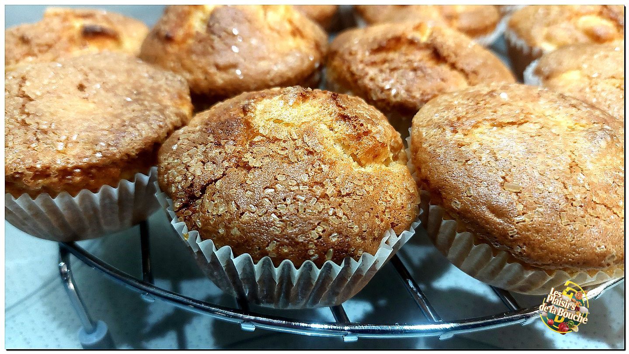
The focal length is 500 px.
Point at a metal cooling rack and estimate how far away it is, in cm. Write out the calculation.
Position in the image: (285, 324)
Endpoints: (66, 290), (617, 282)
Size in the image = sqrt((617 - 66)^2 + (290 - 282)^2) = 551 px
Physical size ≈ 14.7 cm
Distance = focal length * physical size / size in the image = 500 * 14.7 / 551 = 13.3 cm
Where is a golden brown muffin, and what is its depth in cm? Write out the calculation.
Position in the image: (290, 177)
Endpoints: (158, 165), (414, 186)
Size in the image = sqrt((414 - 158)^2 + (186 - 165)^2) = 257 px
Physical size ≈ 6.7 cm
Distance = focal length * physical size / size in the image = 500 * 6.7 / 257 = 13.0 cm
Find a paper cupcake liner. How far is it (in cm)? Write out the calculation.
Position in the image: (285, 275)
Endpoints: (197, 260), (370, 277)
Size in the image = sqrt((370 - 197)^2 + (277 - 260)^2) = 174 px
Physical size ≈ 4.6 cm
Distance = focal length * physical size / size in the image = 500 * 4.6 / 174 = 13.2 cm
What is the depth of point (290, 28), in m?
0.192
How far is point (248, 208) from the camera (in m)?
0.124
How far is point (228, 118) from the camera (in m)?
0.140
